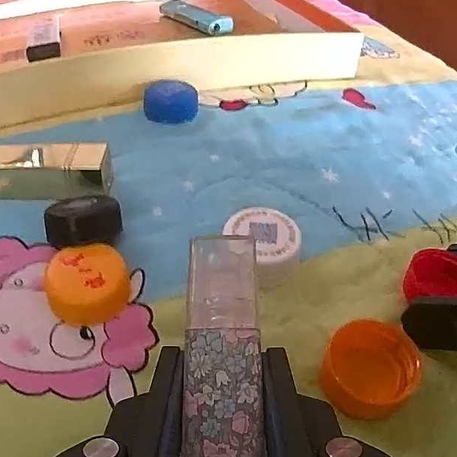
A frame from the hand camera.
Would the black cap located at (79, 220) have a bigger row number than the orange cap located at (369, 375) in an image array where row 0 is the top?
no
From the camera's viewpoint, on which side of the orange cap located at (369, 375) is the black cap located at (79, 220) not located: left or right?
right
